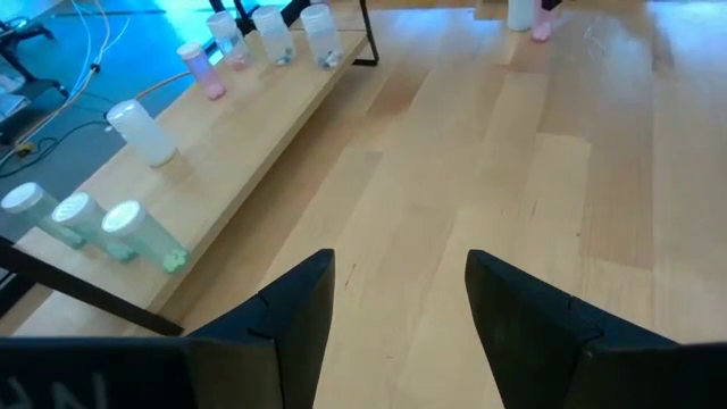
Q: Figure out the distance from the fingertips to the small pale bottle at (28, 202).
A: about 33.3 centimetres
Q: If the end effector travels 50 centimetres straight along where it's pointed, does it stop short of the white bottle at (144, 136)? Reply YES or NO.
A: NO
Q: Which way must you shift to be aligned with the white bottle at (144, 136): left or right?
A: left
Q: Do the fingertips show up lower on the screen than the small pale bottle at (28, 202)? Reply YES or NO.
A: YES
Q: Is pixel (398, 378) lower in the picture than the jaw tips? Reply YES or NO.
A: YES
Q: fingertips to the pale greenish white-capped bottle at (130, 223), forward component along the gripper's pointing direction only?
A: about 12.7 centimetres
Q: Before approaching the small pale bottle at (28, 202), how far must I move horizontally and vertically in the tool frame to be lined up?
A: left 28.0 centimetres, down 4.0 centimetres
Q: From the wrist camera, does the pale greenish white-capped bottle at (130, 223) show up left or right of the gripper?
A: left
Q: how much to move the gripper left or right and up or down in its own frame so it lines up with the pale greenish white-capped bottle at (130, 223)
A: left 16.8 centimetres, down 3.7 centimetres
